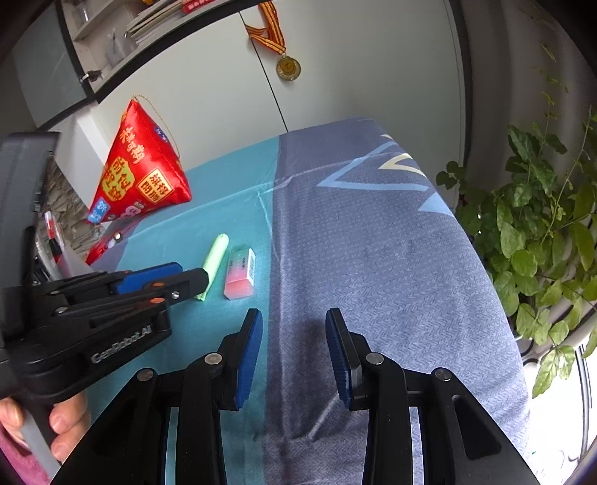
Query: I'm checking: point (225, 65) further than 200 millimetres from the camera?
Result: yes
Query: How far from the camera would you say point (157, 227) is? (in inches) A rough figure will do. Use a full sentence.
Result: From where the picture was taken, point (157, 227) is about 11 inches away.
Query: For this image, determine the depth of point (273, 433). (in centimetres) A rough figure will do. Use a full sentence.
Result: Looking through the camera, point (273, 433) is about 9 centimetres away.
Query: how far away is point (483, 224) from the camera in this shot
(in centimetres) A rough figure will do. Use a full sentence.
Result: In this image, the depth of point (483, 224) is roughly 33 centimetres.
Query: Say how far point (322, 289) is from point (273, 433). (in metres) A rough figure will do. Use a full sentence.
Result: Going straight from point (322, 289) to point (273, 433) covers 0.09 metres.
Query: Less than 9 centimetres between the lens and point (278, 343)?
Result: no
